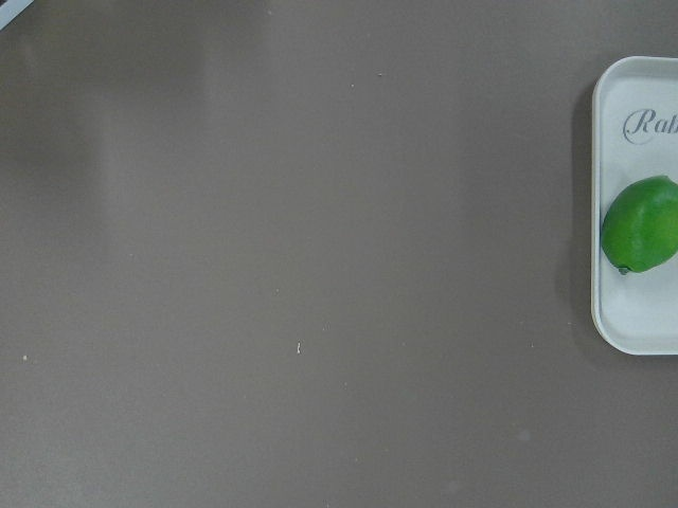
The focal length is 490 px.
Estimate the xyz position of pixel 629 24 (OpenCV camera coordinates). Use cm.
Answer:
(22.1, -17.7, 37.3)

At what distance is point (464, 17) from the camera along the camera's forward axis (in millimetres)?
363

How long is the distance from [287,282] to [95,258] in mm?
133

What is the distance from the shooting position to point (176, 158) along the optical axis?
1.132 ft

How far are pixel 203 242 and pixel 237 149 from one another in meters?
0.070

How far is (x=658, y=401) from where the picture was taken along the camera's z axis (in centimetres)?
37.1

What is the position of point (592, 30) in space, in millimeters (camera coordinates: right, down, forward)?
(191, -172, 371)

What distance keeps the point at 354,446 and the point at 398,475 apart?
3.9cm

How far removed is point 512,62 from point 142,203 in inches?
11.29

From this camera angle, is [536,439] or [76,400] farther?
[536,439]

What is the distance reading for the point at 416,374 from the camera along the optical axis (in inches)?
14.04

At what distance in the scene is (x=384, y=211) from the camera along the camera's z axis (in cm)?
35.6

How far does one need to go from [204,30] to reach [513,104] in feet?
0.752

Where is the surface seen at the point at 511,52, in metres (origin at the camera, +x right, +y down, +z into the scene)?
(0.127, -0.152, 0.365)

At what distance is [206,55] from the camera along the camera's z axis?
1.140ft

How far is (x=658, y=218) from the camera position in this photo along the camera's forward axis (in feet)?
1.056

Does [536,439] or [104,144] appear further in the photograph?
[536,439]

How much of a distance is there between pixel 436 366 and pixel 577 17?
28.3 cm

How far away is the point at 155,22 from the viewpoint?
345 millimetres

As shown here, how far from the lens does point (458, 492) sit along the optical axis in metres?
0.358
